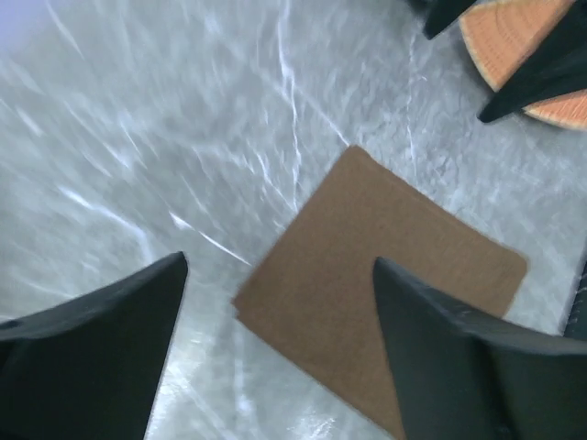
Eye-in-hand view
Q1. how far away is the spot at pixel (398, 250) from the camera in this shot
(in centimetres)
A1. ~39.2 centimeters

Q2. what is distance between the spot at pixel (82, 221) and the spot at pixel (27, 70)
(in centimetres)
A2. ~19.2 centimeters

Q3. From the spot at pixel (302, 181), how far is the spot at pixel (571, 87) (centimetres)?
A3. ~25.5 centimeters

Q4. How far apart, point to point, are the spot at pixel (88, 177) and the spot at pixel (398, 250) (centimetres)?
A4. ~33.8 centimeters

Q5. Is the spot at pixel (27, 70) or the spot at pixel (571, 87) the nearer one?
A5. The spot at pixel (571, 87)

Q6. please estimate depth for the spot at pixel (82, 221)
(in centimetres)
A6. ~35.7 centimeters

